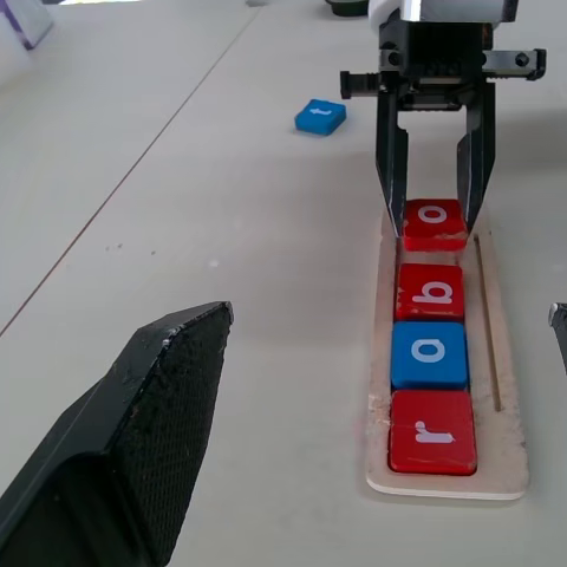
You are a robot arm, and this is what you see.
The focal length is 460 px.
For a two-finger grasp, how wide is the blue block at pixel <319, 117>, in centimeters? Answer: 3.4 centimeters
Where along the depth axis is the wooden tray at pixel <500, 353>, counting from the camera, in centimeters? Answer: 20.0 centimeters
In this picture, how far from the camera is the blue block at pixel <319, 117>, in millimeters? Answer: 345 millimeters
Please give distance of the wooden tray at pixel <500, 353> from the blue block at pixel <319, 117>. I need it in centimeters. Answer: 23.2 centimeters
